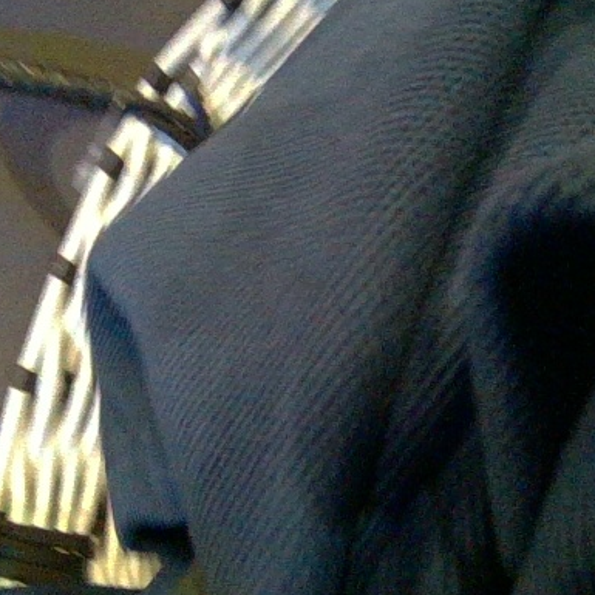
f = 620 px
Operator: distance left right from fingers to the navy knit garment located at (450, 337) (centimetres)?
Robot: right 0.6
Operator: Tell me whether the hand should shift up or down, as the wrist camera sees it, to point at the navy knit garment.
Robot: up
